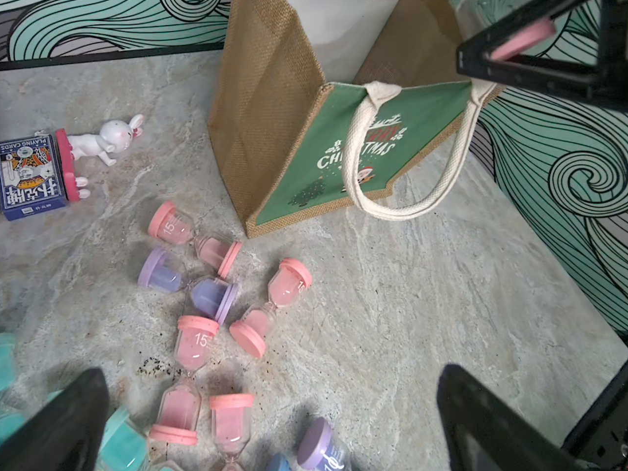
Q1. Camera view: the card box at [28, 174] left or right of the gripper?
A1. left

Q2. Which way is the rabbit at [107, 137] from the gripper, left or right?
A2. left

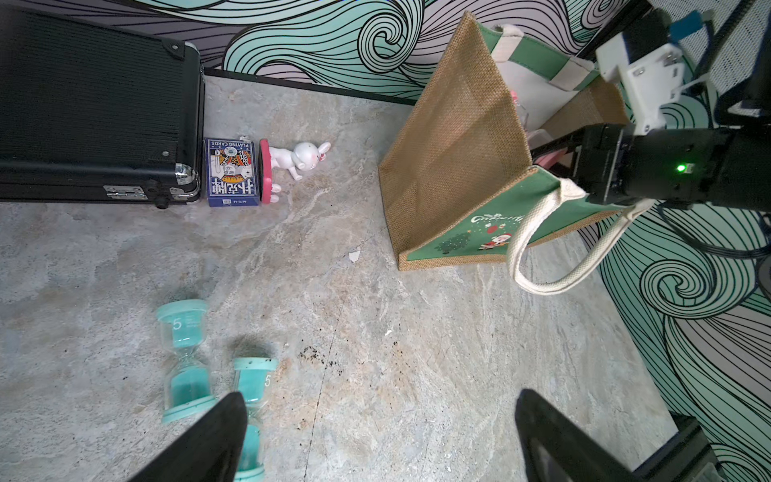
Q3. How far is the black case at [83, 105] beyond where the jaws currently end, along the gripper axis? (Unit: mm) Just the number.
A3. 251

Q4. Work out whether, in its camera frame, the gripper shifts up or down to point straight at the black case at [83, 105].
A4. up

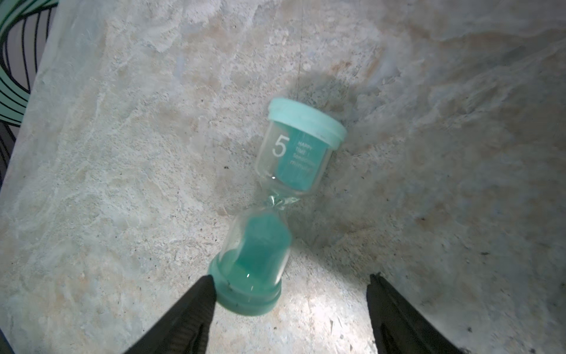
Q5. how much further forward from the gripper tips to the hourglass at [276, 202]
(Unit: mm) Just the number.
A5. 48

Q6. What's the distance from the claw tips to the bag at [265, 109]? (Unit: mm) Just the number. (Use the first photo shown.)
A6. 259

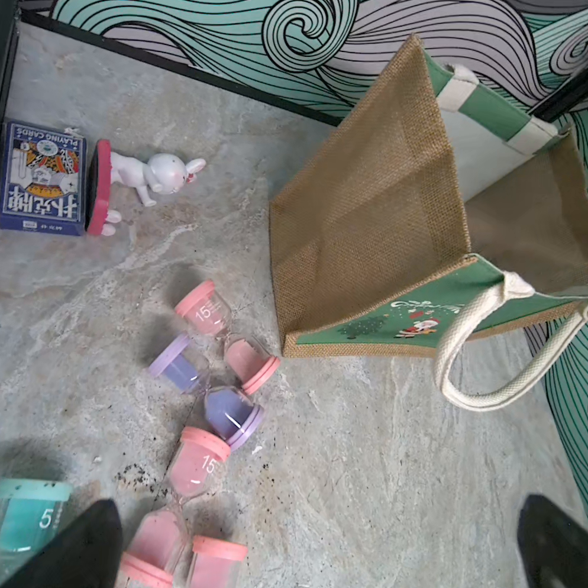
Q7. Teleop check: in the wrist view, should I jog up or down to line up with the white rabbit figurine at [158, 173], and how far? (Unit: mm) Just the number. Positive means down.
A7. -5

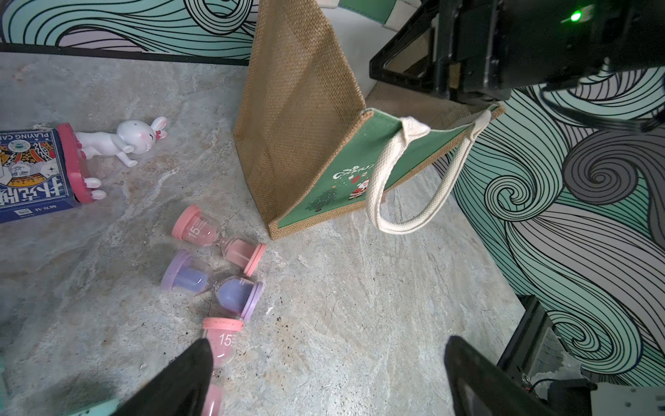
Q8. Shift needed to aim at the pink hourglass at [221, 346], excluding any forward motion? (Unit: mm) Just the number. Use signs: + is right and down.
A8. (-108, 132)

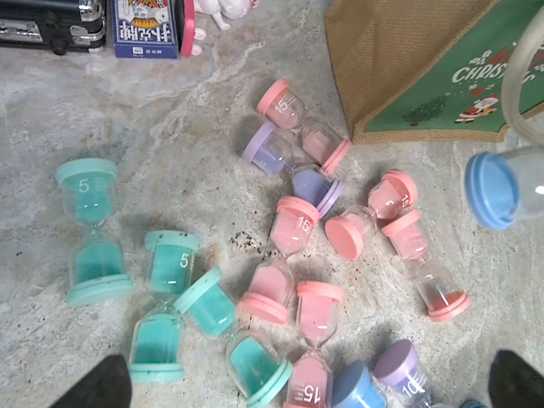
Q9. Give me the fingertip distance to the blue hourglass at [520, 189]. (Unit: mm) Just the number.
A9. 165

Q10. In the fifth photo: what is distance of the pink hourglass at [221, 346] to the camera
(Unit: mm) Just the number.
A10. 237

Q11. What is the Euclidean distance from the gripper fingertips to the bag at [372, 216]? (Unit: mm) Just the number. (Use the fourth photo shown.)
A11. 260

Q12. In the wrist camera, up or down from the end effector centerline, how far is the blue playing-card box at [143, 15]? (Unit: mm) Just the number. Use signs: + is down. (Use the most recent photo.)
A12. -44

